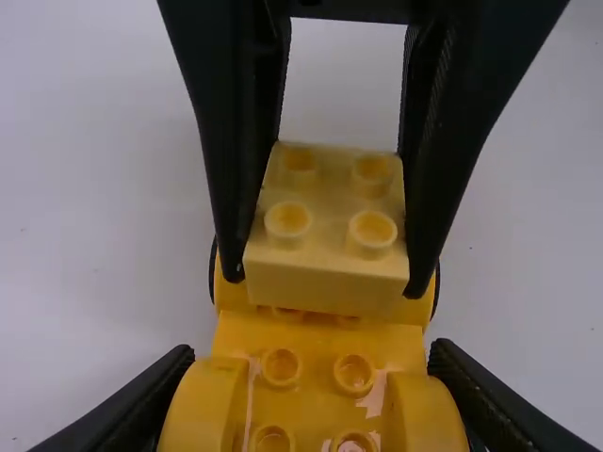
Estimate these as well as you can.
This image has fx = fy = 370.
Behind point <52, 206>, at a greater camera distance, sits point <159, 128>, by 3.3 cm.
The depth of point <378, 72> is 21.2 cm.
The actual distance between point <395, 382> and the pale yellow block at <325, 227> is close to 3.6 cm.
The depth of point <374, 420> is 7.7 cm.
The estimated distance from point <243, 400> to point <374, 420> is 2.8 cm.
